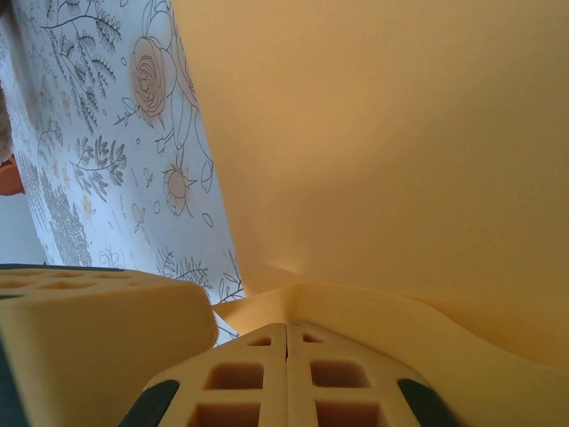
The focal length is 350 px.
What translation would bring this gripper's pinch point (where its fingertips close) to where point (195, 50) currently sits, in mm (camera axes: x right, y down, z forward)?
(-25, -79, 3)

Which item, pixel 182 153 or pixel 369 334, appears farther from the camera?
pixel 182 153

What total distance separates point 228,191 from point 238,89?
2.9cm

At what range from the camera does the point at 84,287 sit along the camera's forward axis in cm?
8.0

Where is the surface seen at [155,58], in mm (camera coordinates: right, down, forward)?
(-43, -50, 114)

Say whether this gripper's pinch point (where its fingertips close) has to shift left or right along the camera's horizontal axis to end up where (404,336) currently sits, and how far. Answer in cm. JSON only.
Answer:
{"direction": "right", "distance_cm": 2.2}

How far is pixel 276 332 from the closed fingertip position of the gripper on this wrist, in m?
0.011

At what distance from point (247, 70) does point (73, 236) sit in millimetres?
270

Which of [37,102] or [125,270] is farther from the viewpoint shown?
[37,102]

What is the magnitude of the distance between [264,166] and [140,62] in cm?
7.2

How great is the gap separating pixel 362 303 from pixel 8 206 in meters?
0.613

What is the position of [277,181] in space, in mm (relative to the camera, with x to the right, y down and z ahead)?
(-2, -8, 83)

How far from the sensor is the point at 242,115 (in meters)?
0.087

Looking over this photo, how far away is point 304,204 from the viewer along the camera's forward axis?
0.078 metres

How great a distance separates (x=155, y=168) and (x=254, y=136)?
0.213ft

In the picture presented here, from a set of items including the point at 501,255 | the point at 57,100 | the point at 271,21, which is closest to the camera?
the point at 501,255

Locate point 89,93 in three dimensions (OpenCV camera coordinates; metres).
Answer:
(-0.097, -0.059, 0.171)

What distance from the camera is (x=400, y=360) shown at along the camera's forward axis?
0.226ft

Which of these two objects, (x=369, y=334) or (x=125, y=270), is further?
(x=125, y=270)

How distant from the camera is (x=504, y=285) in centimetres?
5.2

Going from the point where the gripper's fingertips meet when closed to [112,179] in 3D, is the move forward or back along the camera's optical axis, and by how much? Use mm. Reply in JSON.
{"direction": "forward", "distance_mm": 82}

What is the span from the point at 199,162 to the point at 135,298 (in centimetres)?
5.0

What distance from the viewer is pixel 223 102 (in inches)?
3.64

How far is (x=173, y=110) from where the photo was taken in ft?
0.370

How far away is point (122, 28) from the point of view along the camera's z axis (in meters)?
0.126

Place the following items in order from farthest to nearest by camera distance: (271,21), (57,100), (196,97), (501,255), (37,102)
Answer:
(37,102), (57,100), (196,97), (271,21), (501,255)

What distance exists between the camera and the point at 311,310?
0.279ft
